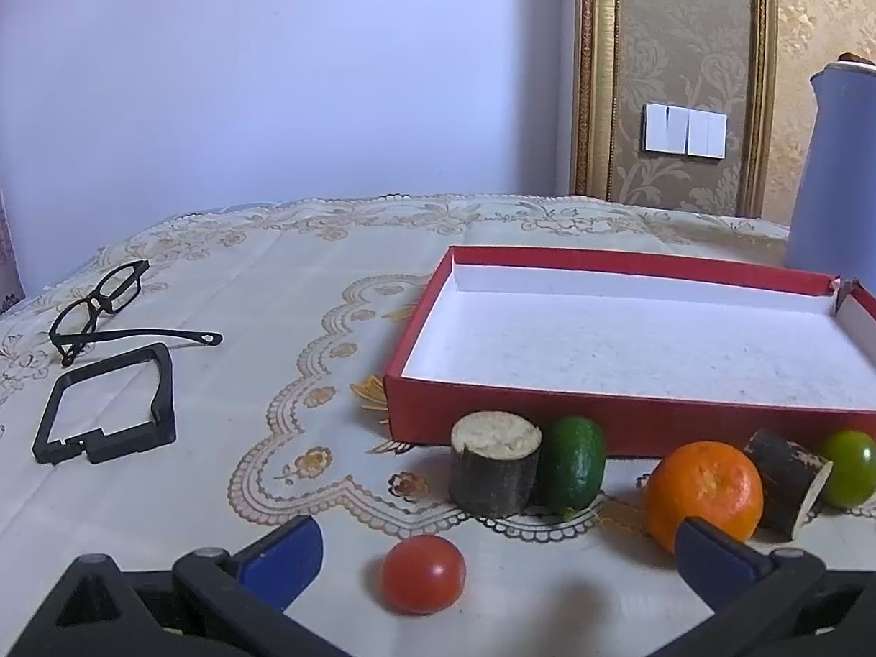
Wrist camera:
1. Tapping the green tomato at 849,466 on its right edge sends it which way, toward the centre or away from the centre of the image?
toward the centre
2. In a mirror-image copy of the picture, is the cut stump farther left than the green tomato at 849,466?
no
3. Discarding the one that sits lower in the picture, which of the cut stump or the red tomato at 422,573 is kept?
the cut stump
